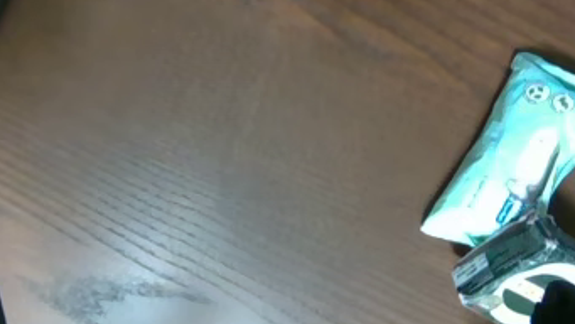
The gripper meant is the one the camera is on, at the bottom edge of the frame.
If the gripper moves 38 cm in the direction it points, is it still short of the teal packet @ <557, 127>, or not? (Y/N)
N.

Left/right offset of the teal packet @ <557, 127> with respect to the end effector? Use centimetres. A rough figure will do. Digits only. Use signs: + is right.
17

